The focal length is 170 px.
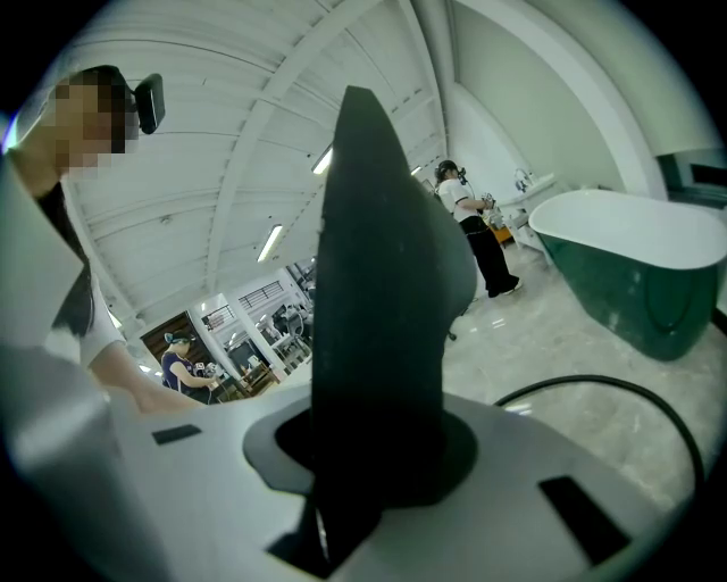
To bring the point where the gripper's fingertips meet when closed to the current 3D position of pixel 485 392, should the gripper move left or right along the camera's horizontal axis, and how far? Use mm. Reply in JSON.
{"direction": "right", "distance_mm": 727}

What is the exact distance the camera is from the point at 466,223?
1.376 metres

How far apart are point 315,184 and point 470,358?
3502 mm

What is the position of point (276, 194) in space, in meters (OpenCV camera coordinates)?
(-1.460, -1.623, 2.427)

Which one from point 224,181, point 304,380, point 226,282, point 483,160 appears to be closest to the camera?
point 304,380

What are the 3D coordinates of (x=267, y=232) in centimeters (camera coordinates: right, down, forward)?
(-207.9, -129.2, 326.4)

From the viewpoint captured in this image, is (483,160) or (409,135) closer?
(483,160)

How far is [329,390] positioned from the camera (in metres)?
0.061

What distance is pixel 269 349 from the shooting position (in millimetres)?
3671

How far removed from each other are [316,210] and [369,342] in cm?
436.4

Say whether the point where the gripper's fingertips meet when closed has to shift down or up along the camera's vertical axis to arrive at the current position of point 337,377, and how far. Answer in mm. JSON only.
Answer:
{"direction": "up", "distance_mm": 21}

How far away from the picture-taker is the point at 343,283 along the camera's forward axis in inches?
2.42

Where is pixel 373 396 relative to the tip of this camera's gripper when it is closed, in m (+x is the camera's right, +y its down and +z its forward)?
(0.010, -0.013, -0.047)

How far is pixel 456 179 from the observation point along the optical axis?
1362 millimetres

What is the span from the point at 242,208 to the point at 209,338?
300.3cm

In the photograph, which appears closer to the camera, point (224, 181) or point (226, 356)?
point (224, 181)

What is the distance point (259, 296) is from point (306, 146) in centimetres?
359.6

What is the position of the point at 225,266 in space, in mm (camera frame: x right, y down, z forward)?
(-3053, -576, 3126)

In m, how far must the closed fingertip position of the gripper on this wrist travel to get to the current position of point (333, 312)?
0.064

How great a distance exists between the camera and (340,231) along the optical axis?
0.204 ft

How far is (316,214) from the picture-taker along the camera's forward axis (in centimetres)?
390.5

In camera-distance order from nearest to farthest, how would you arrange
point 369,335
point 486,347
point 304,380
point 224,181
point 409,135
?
point 369,335, point 486,347, point 304,380, point 224,181, point 409,135

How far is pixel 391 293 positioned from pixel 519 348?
1.362 m

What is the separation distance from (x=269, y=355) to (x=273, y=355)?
81 millimetres

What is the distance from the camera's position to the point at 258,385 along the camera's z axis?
3.070 meters

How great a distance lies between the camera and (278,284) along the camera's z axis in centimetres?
437.2

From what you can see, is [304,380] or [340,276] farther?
[304,380]
